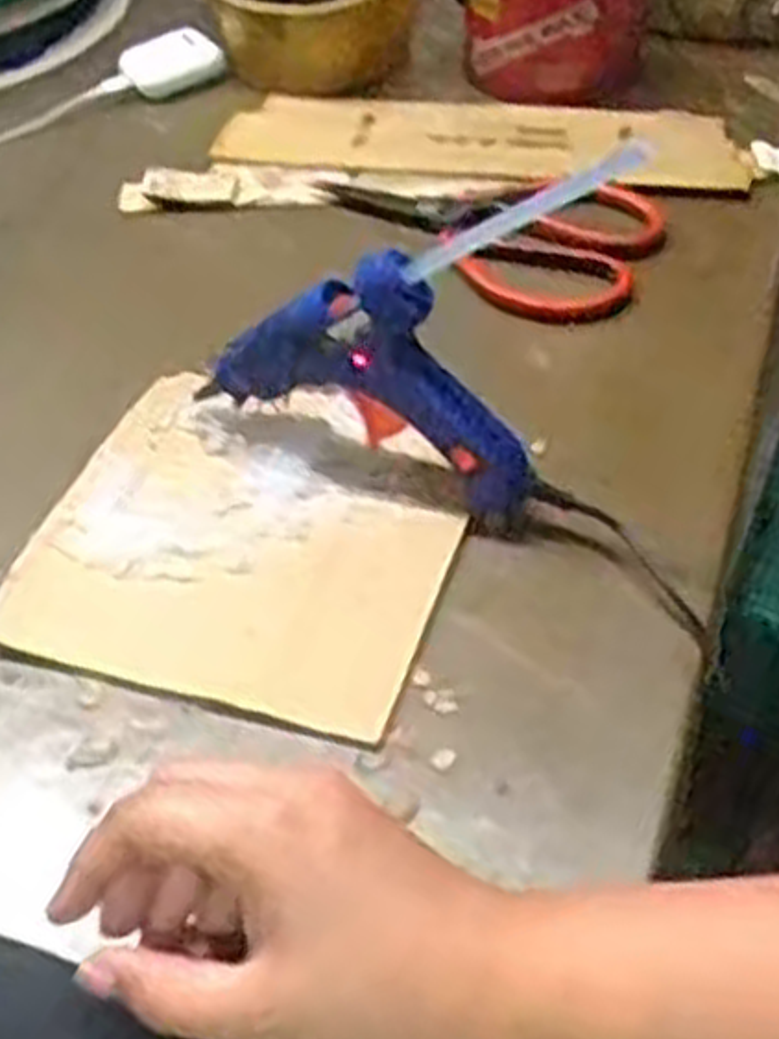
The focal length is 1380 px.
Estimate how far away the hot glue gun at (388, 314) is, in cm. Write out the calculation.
Edge pixels: (639, 144), (475, 518)
Physical size ≈ 15.7 cm
Apparent size = √((639 − 475)² + (518 − 144)²) = 408 px
Depth = focal length × physical size / apparent size = 1380 × 15.7 / 408 = 53.1 cm
